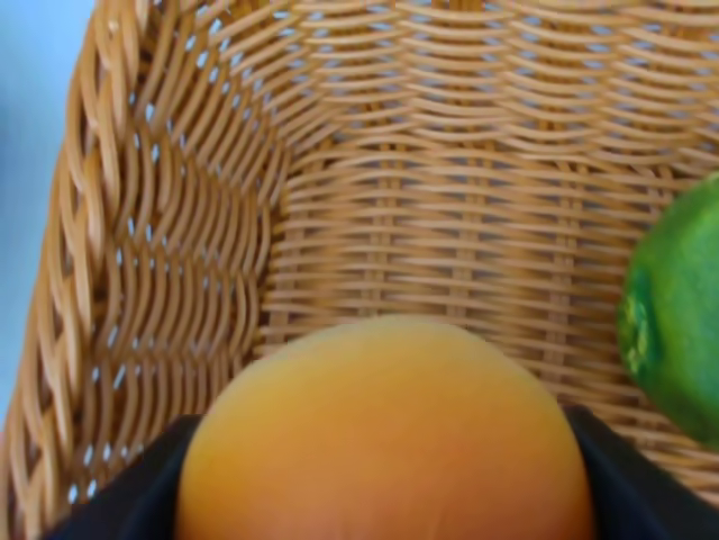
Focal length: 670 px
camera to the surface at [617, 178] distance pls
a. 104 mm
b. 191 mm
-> b. 191 mm
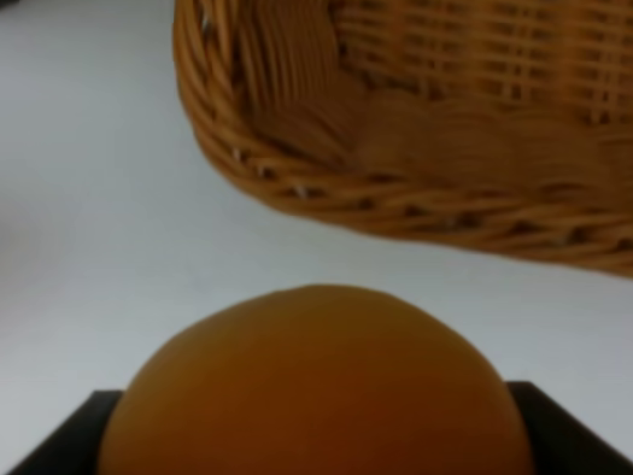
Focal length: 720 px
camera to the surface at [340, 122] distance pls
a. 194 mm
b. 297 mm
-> a. 194 mm
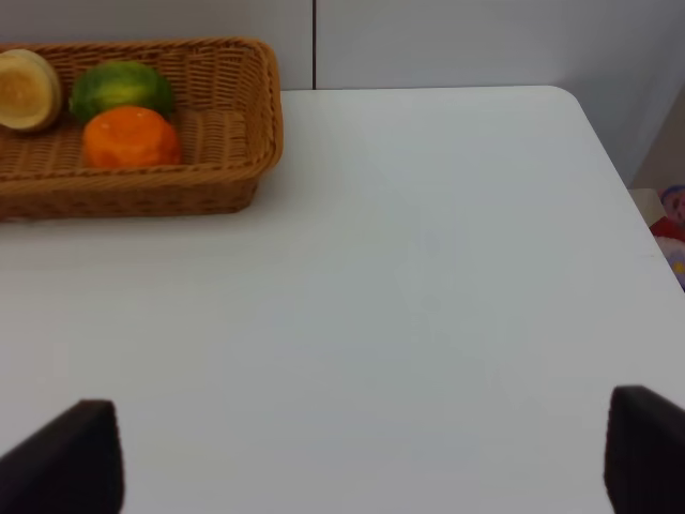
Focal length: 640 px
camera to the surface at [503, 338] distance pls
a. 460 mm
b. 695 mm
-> a. 460 mm
